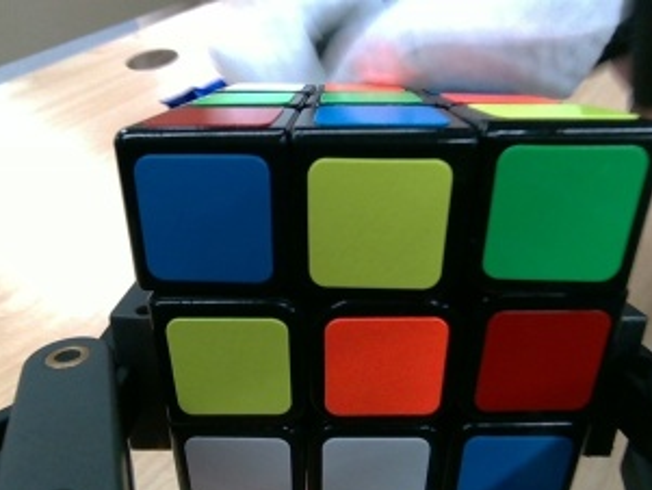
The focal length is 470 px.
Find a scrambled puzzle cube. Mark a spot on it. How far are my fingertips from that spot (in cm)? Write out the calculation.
Where the fingertips would meet: pixel (344, 268), depth ≈ 11.2 cm
Scrambled puzzle cube: pixel (382, 315), depth ≈ 6.5 cm
Forward = object depth - fingertip depth = 6.5 - 11.2 = -4.7 cm
Right of the fingertips ≈ 0.1 cm
Down from the fingertips ≈ 0.6 cm
Total distance = √(forward² + right² + down²) = √((-4.7)² + 0.1² + 0.6²) = 4.7 cm
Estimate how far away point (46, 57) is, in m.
1.41
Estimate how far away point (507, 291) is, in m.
0.06
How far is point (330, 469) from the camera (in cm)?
7.5
